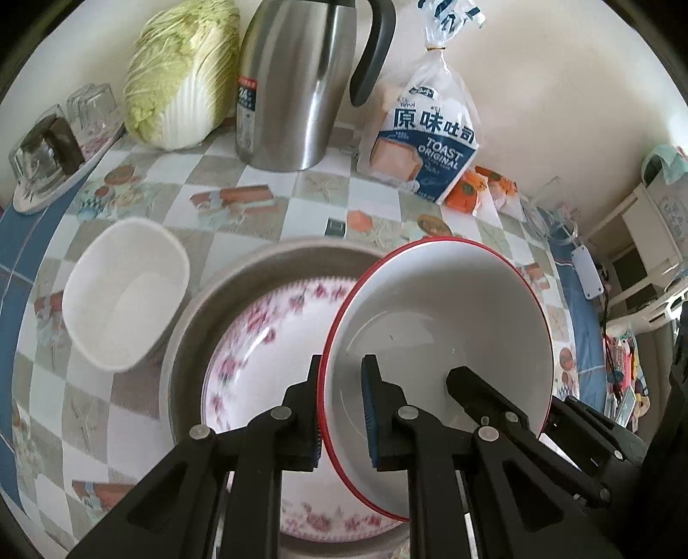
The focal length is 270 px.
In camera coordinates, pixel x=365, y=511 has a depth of 13 centimetres.
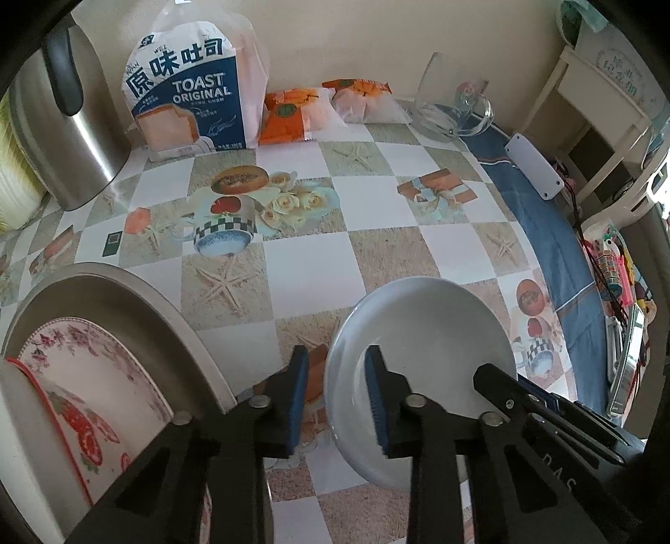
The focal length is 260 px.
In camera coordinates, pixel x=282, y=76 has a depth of 27 centimetres.
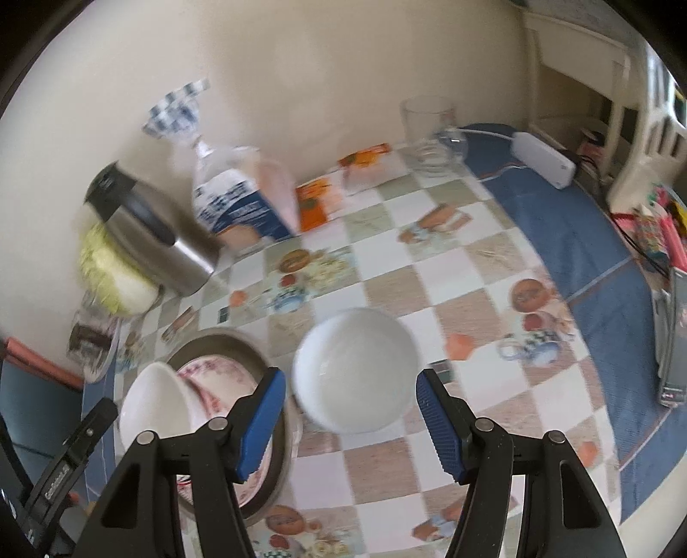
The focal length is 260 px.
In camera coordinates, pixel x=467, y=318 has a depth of 26 centimetres.
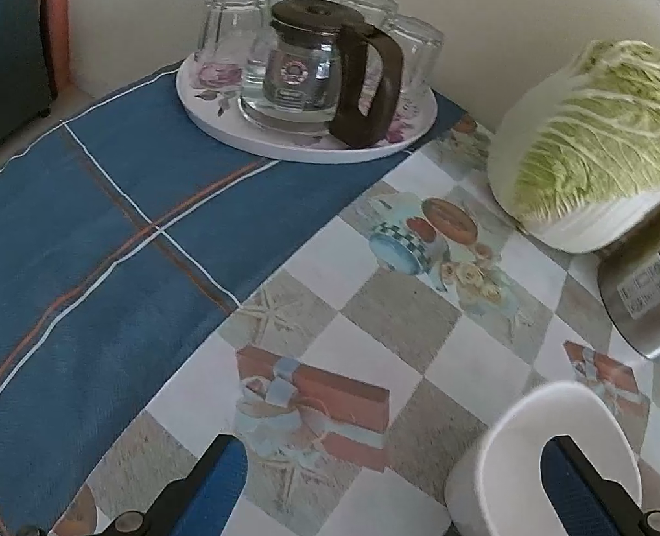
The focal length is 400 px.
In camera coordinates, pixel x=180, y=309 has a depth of 23 centimetres.
